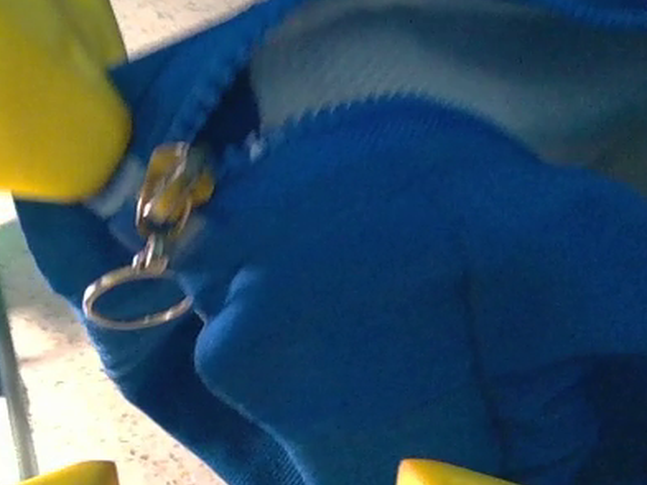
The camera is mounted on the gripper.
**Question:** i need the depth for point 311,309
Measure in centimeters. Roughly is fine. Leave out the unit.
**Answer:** 10

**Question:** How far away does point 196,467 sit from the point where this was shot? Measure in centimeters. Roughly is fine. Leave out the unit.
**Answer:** 26

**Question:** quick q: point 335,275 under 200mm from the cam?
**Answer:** Yes.

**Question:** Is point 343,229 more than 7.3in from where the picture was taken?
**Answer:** No.

